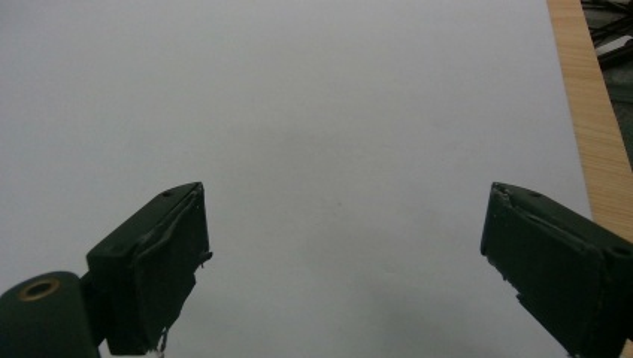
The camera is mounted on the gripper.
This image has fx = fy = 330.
| the point at (x=439, y=287) camera depth | 139 mm. |
| depth order the point at (x=72, y=182) vs the point at (x=291, y=290) - farther | The point at (x=72, y=182). |
| depth reading for the point at (x=487, y=299) | 136 mm. |
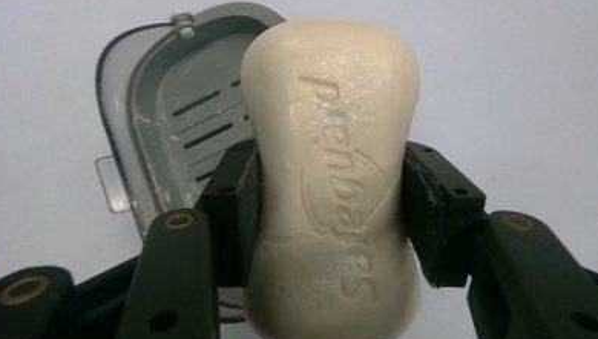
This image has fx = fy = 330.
| the point at (x=74, y=22) camera depth | 183 mm. |
| depth order the point at (x=128, y=220) vs the point at (x=247, y=197) - farther | The point at (x=128, y=220). |
| depth reading for the point at (x=31, y=131) | 172 mm. |
